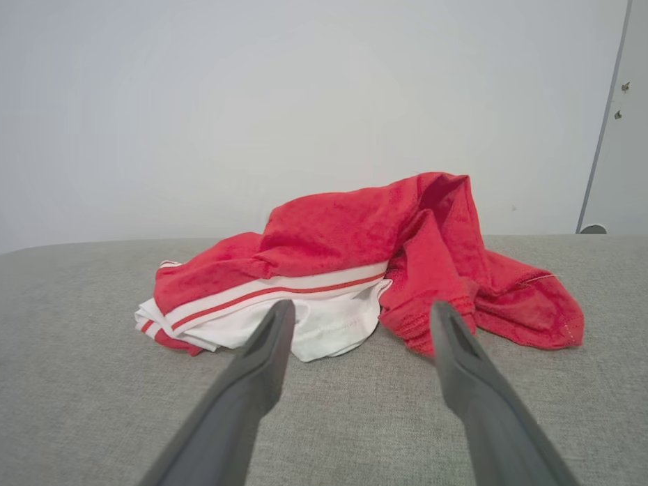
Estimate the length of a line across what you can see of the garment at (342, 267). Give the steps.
Physical size ≈ 26.2 cm
Edge pixels: (156, 276), (513, 260)
Apparent size = √((513 − 156)² + (276 − 260)²) = 357 px
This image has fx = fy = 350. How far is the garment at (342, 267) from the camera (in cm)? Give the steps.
Depth = focal length × physical size / apparent size = 350 × 26.2 / 357 = 25.7 cm
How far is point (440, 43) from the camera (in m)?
0.45
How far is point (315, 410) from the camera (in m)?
0.20
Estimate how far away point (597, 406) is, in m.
0.18
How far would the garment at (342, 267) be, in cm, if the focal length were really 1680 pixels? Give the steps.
Depth = focal length × physical size / apparent size = 1680 × 26.2 / 357 = 123.3 cm
